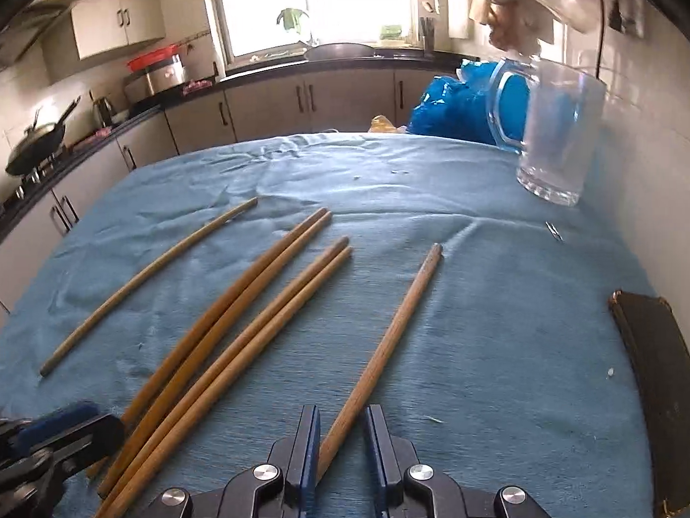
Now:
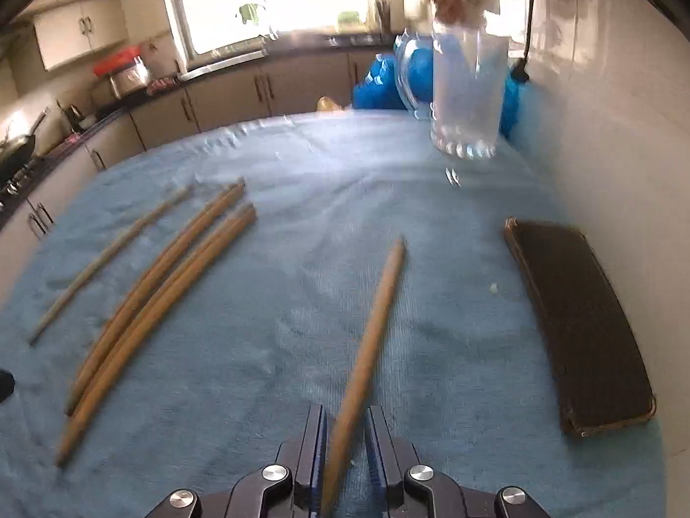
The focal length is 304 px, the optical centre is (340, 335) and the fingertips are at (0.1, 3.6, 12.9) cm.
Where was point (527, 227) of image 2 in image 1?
[630, 301]
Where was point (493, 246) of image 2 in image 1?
[603, 320]
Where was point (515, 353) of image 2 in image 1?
[627, 447]
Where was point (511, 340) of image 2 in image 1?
[624, 433]
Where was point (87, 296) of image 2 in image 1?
[117, 327]
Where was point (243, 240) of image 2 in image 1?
[335, 286]
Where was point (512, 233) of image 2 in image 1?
[620, 307]
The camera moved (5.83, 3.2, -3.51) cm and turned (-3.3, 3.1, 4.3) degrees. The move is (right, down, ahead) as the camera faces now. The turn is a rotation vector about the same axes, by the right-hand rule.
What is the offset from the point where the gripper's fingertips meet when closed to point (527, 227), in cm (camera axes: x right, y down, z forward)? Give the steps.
Match in image 1: (630, 301)
Lens distortion: too large to triangulate
Estimated depth ≈ 18.6 cm
Right of the camera ≈ 14.0 cm
Down from the camera ≈ -8.0 cm
From the fingertips = (right, down, depth) - fingertips = (14.0, -8.0, 18.6) - (0.1, 3.6, 12.9) = (13.9, -11.6, 5.7) cm
Between the fingers? no
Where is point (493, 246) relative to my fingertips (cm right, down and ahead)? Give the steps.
Match in image 1: (603, 320)
Lens distortion: too large to triangulate
Estimated depth ≈ 18.9 cm
Right of the camera ≈ 10.8 cm
Down from the camera ≈ -6.3 cm
From the fingertips = (right, down, depth) - fingertips = (10.8, -6.3, 18.9) - (0.1, 3.6, 12.9) = (10.7, -9.9, 6.0) cm
Between the fingers? no
